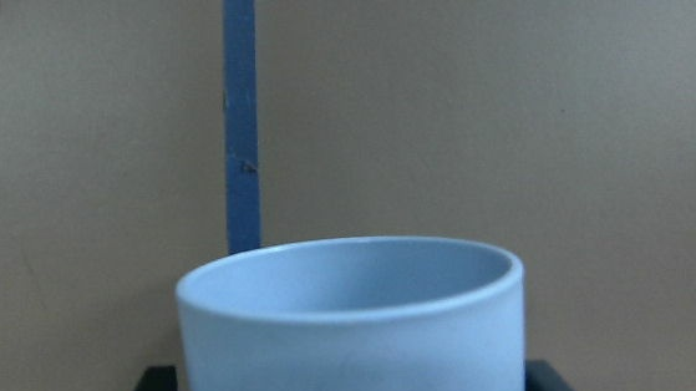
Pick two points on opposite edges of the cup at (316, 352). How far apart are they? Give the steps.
True size: about 8.5 cm
Endpoints: (184, 352), (523, 352)
Apparent size = 523 - 184 = 339 px
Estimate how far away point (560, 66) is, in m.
0.194
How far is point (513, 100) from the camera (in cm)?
19.0
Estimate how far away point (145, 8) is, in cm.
17.5
